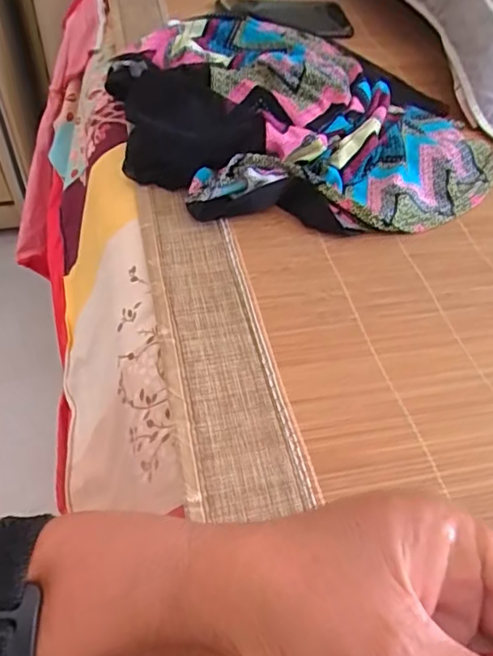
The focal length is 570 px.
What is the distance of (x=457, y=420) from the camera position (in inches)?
12.21

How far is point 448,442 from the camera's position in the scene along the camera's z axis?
300 millimetres

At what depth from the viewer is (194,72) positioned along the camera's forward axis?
45.0 cm

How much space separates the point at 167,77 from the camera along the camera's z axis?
1.491ft

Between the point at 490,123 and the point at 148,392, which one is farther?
the point at 490,123

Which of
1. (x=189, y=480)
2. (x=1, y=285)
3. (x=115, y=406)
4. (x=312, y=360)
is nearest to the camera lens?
(x=189, y=480)

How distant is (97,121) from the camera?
53.8 centimetres

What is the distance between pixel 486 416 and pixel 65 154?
1.541 feet

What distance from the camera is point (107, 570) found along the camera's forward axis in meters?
0.192

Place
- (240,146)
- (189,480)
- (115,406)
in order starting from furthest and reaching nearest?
(240,146) > (115,406) > (189,480)

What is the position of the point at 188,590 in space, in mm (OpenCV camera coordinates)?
(-18, 82, 181)

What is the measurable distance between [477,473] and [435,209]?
8.24 inches

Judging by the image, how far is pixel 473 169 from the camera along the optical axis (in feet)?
1.467

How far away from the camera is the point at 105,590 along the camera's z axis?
0.188m

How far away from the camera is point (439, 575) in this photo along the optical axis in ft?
0.588

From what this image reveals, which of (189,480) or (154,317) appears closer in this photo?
(189,480)

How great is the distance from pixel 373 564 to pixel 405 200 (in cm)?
30.5

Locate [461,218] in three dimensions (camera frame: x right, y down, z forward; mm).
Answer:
(160, -81, 423)

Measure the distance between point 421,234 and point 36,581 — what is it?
0.332 meters

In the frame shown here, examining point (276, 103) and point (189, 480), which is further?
point (276, 103)

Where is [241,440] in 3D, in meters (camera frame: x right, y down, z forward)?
(-0.002, 0.057, 0.292)

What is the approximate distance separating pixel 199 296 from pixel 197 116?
16.6 cm

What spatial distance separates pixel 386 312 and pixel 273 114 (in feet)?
0.569
